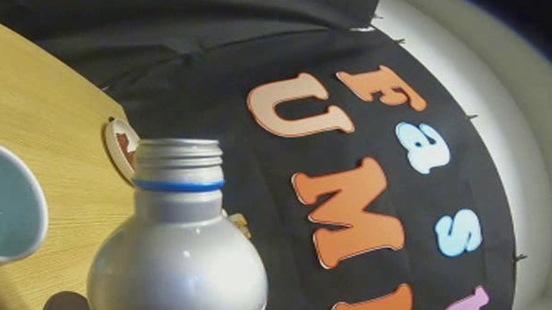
What distance is there between the point at (94, 295) and the bottle at (175, 278)? Measure in cm. A rough figure will do. Use a full sentence. Write "None" for anything that's not in the picture.
=> The actual distance between the point at (94, 295) and the bottle at (175, 278) is close to 3 centimetres.
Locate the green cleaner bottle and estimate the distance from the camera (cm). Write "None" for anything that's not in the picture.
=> None
